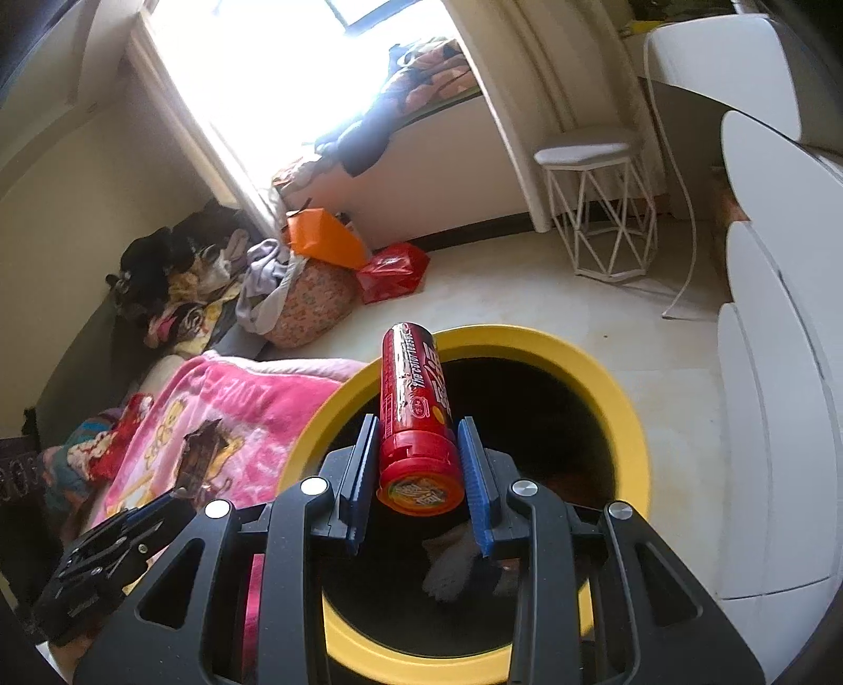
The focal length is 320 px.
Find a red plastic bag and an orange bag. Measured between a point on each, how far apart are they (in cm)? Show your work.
Red plastic bag: pixel (396, 270), depth ≈ 147.6 cm
Orange bag: pixel (317, 234), depth ≈ 143.8 cm
Difference in the image plane ≈ 42.5 cm
Depth difference = 147.6 − 143.8 = 3.8 cm
Straight-line distance = √(difference in the image plane² + depth difference²) = √(42.5² + 3.8²) = 42.7 cm
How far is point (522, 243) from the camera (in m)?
1.303
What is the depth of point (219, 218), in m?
1.615
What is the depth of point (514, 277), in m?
1.178
